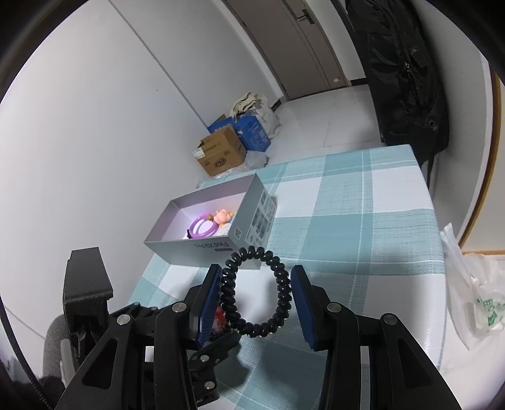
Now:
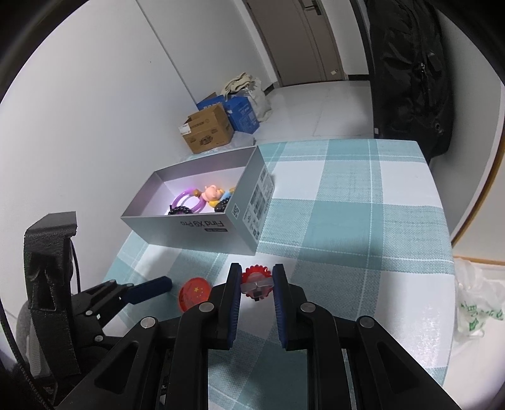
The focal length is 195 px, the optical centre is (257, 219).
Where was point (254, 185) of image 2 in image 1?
[254, 209]
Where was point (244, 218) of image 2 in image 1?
[246, 238]
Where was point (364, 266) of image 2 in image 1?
[353, 272]
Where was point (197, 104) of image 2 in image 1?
[208, 127]
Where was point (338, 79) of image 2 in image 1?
[342, 86]
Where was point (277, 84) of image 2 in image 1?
[284, 99]
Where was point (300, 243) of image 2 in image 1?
[297, 256]
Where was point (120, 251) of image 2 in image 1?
[145, 272]
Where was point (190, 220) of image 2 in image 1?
[202, 243]
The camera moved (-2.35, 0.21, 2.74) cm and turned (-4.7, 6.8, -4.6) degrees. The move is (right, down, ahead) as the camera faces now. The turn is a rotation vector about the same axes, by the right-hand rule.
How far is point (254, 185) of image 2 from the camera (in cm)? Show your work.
In image 1: (254, 209)
Lens distortion: small
Without the rotation = (254, 209) rotated by (4.7, -6.8, 4.6) degrees = (232, 192)
Disparity in x = 232 - 254 = -22 px
Pixels from centre = 232 - 257 = -25 px
Depth = (focal length · move right - pixels from centre · move ahead) / disparity = (195 · (-2.35) - (-25) · 2.74) / (-22) = (-458.25 - (-68.5)) / (-22) = -389.75 / (-22) = 17.7 cm
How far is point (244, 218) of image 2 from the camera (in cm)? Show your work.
In image 1: (246, 238)
Lens distortion: small
Without the rotation = (246, 238) rotated by (4.7, -6.8, 4.6) degrees = (222, 220)
Disparity in x = 222 - 244 = -22 px
Pixels from centre = 222 - 257 = -35 px
Depth = (focal length · move right - pixels from centre · move ahead) / disparity = (195 · (-2.35) - (-35) · 2.74) / (-22) = (-458.25 - (-95.9)) / (-22) = -362.35 / (-22) = 16.5 cm
